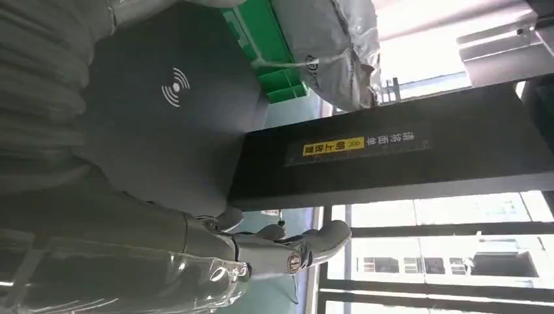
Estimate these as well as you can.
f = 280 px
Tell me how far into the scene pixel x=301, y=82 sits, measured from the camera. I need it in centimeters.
About 60.9 centimeters from the camera.
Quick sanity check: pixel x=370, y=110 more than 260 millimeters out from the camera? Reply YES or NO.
YES.
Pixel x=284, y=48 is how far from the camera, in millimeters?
I'd say 543 millimeters.
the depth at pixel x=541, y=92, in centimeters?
Somewhere near 32.6 centimeters.
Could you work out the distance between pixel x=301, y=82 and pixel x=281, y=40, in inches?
Roughly 4.2 inches.
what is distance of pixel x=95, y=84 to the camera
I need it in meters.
Estimated at 0.267 meters.
